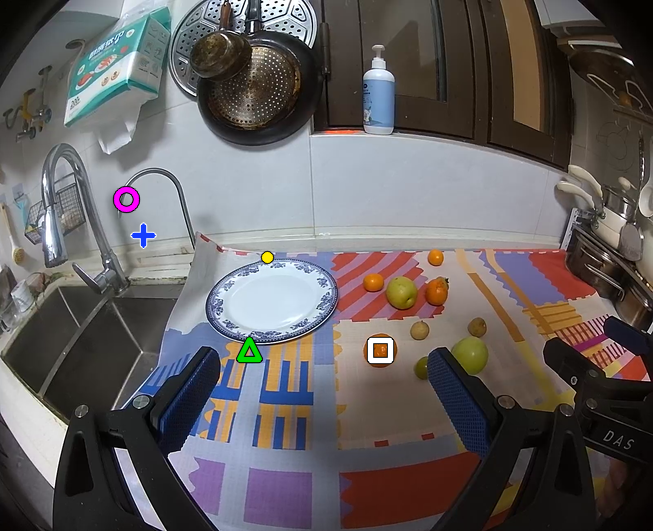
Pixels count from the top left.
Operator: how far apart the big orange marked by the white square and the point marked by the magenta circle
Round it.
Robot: 63 centimeters
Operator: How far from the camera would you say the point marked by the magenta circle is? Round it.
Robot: 45 centimeters
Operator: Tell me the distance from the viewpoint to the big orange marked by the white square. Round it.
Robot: 28 centimeters
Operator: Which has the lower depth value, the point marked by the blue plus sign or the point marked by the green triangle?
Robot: the point marked by the green triangle
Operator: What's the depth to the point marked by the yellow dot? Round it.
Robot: 50 centimeters
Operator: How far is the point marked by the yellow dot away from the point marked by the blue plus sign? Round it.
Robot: 34 centimeters
